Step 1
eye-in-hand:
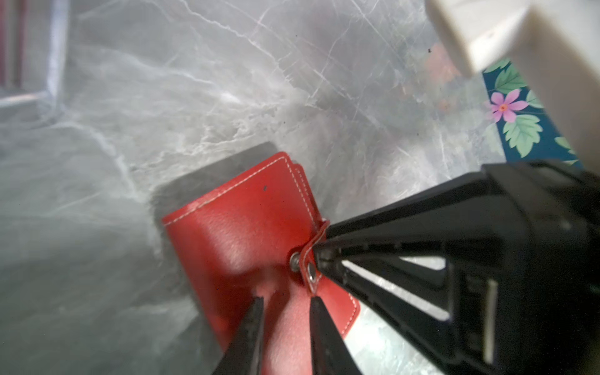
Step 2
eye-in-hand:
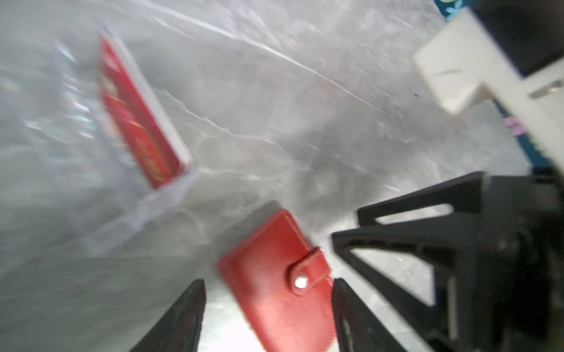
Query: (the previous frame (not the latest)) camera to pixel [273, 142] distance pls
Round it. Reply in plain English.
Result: That's 13 centimetres.
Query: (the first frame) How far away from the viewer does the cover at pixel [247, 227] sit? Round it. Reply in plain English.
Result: Looks like 10 centimetres.
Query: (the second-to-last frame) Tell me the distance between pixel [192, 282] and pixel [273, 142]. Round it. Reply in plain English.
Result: Estimated: 8 centimetres.
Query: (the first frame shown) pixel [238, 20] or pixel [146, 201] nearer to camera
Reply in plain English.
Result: Pixel [146, 201] is in front.
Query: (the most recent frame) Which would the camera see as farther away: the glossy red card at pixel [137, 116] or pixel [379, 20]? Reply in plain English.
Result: Pixel [379, 20] is farther.
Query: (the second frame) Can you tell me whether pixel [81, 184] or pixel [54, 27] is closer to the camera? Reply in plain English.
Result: Pixel [81, 184], I think.
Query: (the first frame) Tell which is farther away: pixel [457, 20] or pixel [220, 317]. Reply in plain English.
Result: Pixel [220, 317] is the more distant one.
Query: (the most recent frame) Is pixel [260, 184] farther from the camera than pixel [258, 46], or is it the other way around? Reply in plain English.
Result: Pixel [258, 46] is more distant.
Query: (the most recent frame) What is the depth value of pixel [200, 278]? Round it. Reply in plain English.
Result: Approximately 16 centimetres.
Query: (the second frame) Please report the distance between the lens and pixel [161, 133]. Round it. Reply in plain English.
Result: It's roughly 11 centimetres from the lens.
